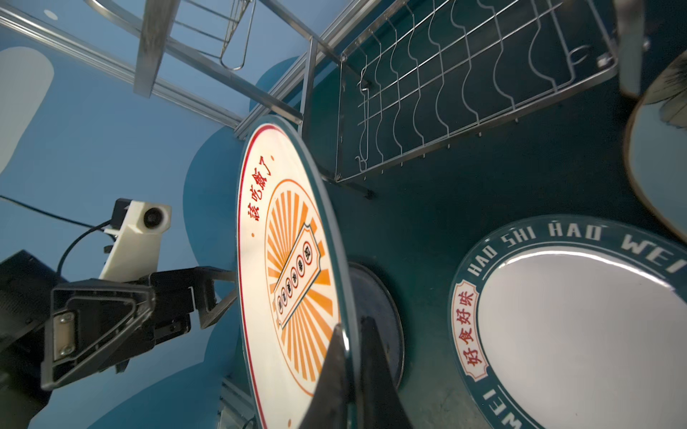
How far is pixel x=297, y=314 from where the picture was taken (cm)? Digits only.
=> 16.7
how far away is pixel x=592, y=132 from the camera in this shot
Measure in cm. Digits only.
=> 23.3
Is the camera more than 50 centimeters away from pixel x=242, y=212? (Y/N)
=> N
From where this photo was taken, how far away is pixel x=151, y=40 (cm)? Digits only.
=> 16.7
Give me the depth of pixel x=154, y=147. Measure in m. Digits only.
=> 0.667
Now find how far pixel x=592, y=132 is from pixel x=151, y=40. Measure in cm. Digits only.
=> 38.4
